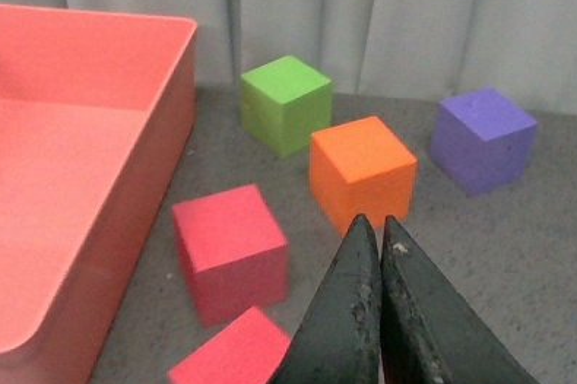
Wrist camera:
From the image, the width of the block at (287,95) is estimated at 83 mm.
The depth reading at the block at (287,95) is 508 mm.
